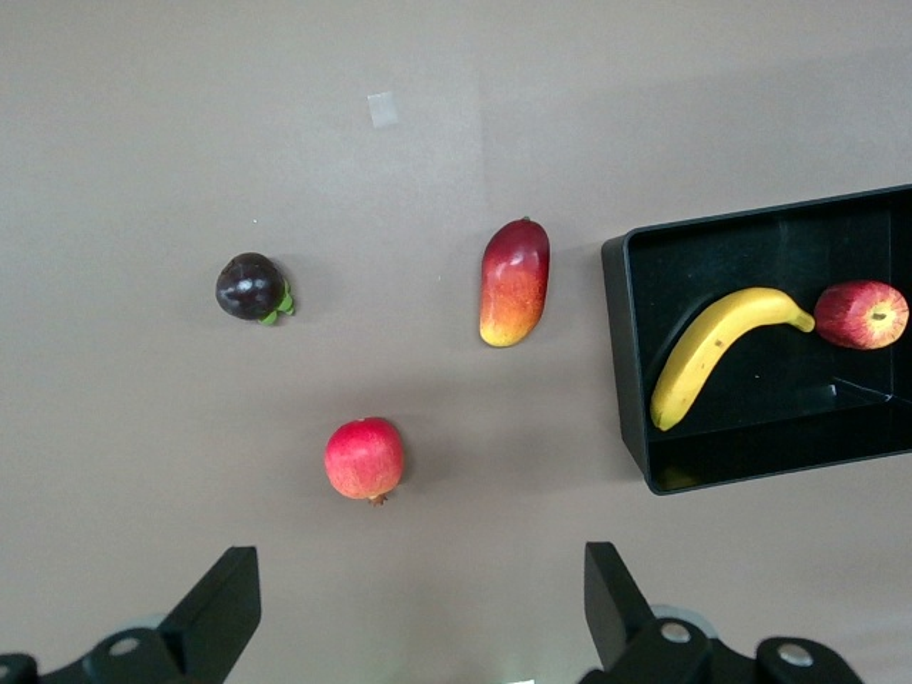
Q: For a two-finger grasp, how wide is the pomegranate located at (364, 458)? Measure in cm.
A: About 7.8 cm, judging by the image.
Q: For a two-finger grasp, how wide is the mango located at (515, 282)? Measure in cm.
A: About 6.2 cm, judging by the image.
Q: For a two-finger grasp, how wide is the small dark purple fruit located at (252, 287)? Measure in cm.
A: About 5.6 cm, judging by the image.
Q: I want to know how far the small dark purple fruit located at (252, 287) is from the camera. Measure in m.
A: Somewhere near 0.498 m.
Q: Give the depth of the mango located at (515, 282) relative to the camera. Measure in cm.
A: 50.3 cm.
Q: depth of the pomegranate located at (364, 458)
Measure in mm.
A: Approximately 522 mm.
